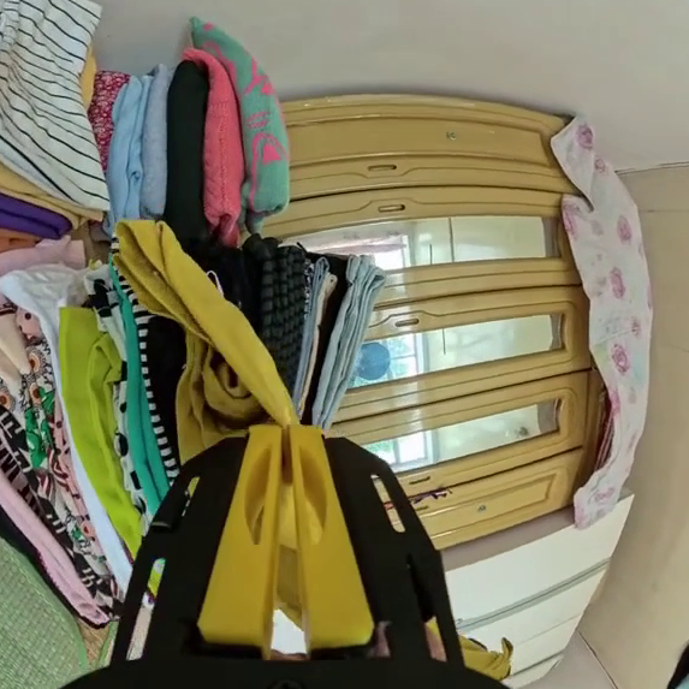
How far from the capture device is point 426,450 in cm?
194.8

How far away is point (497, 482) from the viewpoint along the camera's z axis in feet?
6.817

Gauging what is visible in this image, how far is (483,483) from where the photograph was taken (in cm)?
205.9

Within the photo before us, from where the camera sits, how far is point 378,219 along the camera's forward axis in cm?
165.3

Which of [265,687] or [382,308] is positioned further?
[382,308]

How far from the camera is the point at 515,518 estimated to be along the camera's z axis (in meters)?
2.163

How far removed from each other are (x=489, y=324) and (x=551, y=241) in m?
0.642

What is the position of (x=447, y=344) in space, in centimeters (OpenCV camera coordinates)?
(56.6, -1.6, 185.7)

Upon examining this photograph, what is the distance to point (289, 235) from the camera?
5.232 ft

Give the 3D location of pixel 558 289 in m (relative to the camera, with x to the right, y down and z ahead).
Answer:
(1.272, -0.395, 1.865)

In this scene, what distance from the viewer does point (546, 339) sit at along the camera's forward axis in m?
1.943

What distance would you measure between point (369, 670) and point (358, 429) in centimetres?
184.3

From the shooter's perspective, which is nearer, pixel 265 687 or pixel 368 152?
pixel 265 687

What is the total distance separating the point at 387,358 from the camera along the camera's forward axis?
1814 millimetres

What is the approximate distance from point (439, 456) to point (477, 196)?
1.478 metres

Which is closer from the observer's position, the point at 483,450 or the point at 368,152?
the point at 368,152

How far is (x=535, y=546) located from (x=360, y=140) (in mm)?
2893

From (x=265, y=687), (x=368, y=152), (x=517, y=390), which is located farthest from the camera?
(x=517, y=390)

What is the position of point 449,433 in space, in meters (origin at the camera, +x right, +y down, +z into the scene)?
(0.638, 0.503, 1.955)

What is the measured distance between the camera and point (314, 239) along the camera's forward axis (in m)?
1.642

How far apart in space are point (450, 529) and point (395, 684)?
2.407 m

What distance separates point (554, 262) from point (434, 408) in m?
1.133

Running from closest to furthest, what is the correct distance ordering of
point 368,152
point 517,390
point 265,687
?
point 265,687
point 368,152
point 517,390
